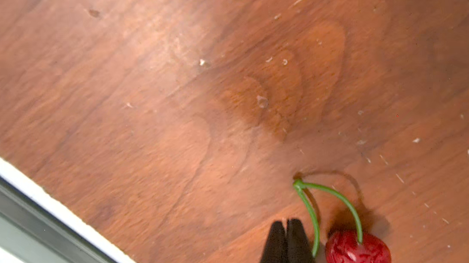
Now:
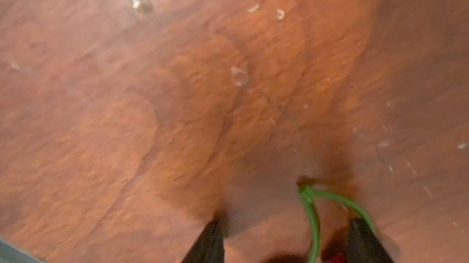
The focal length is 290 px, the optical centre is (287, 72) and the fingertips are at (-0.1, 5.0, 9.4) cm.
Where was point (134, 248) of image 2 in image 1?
[188, 238]
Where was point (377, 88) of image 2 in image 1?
[350, 103]
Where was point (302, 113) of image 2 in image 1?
[303, 123]
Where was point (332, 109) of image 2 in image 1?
[322, 119]
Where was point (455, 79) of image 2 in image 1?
[400, 93]
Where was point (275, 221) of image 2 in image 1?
[292, 208]
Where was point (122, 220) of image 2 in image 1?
[182, 213]
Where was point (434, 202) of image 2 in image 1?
[406, 187]
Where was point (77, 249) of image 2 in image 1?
[148, 240]
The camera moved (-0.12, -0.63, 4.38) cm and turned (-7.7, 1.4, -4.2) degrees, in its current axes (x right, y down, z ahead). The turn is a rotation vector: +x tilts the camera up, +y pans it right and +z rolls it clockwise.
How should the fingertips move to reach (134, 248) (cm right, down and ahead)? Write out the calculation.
Match in image 1: (188, 238)
Lens distortion: small
Without the rotation = (188, 238) rotated by (7.7, -1.4, 4.2) degrees = (177, 184)
Disparity in y = 184 - 248 = -64 px
Pixels from centre = 184 - 72 = 112 px
Depth = (focal length * move down - pixels from centre * move ahead) / disparity = (290 * (-0.63) - 112 * 4.38) / (-64) = (-182.7 - 490.56) / (-64) = -673.26 / (-64) = 10.5 cm
Right of the camera ~ -5.5 cm
Down from the camera ~ 6.0 cm
From the fingertips = (right, down, depth) - fingertips = (-5.5, 6.0, 10.5) - (-0.1, 5.0, 9.4) = (-5.4, 1.0, 1.1) cm
If I closed now, would that point be between the fingertips? no
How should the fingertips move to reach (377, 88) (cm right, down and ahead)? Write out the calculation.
Match in image 1: (350, 103)
Lens distortion: small
Without the rotation = (350, 103) rotated by (7.7, -1.4, 4.2) degrees = (341, 68)
Disparity in x = 341 - 377 = -36 px
Pixels from centre = 341 - 287 = 54 px
Depth = (focal length * move right - pixels from centre * move ahead) / disparity = (290 * (-0.12) - 54 * 4.38) / (-36) = (-34.8 - 236.52) / (-36) = -271.32 / (-36) = 7.5 cm
Right of the camera = (x - centre x) * depth / focal length = (377 - 287) * 7.5 / 290 = 2.3 cm
Down from the camera = (y - centre y) * depth / focal length = (88 - 72) * 7.5 / 290 = 0.4 cm
From the fingertips = (right, down, depth) - fingertips = (2.3, 0.4, 7.5) - (-0.1, 5.0, 9.4) = (2.4, -4.6, -1.9) cm
If I closed now, would that point be between the fingertips? no
